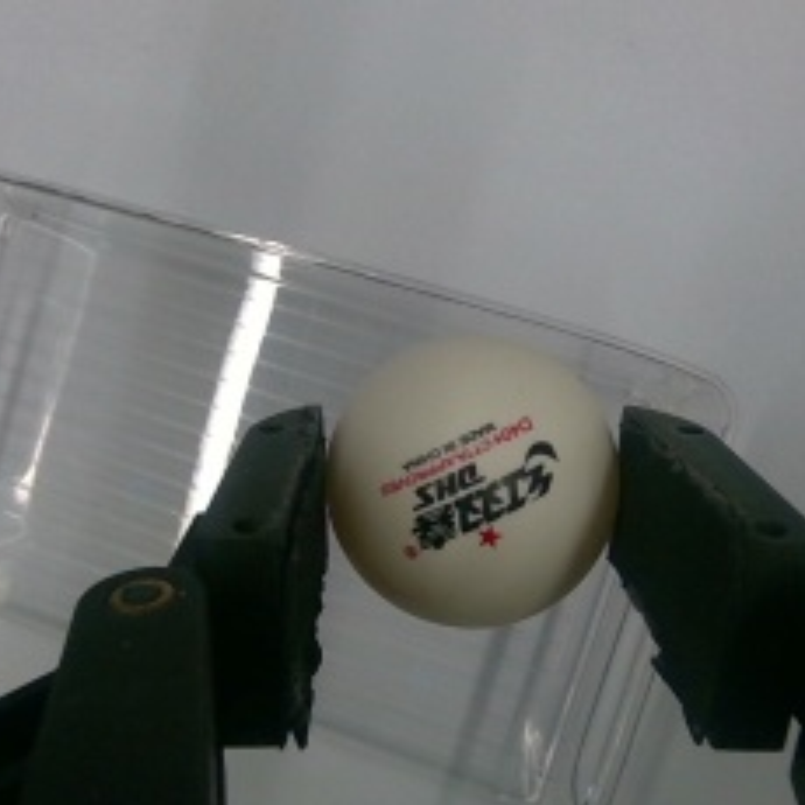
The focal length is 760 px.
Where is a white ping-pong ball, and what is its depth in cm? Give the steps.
Location: (470, 446)
Opposite edges: (327, 481), (614, 481)
Span in the image = 614 − 327 = 287 px
Real span ≈ 3.3 cm
Distance = focal length × real span ÷ span in the image = 760 × 3.3 ÷ 287 = 8.7 cm
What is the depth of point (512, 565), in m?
0.08
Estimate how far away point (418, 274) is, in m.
0.27
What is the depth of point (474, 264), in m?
0.26
